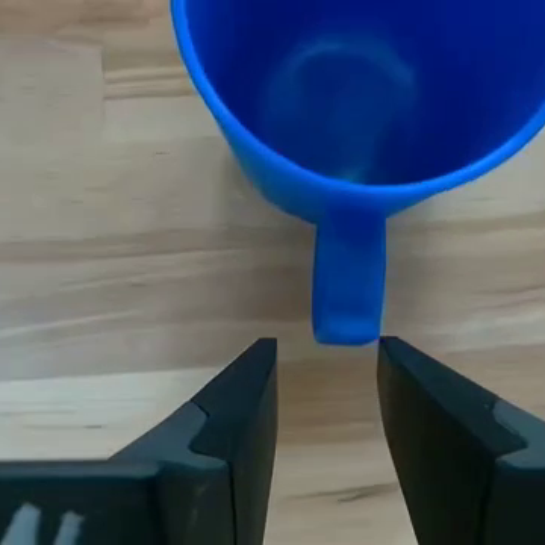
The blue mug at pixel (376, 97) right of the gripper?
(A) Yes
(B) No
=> A
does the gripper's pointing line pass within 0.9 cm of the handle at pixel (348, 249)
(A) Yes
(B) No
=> B
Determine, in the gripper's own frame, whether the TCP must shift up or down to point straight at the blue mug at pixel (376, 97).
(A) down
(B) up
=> B
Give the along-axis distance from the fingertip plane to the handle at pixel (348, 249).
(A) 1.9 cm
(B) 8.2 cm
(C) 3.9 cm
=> A
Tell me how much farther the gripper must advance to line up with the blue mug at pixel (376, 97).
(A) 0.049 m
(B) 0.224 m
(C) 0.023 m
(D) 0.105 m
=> D
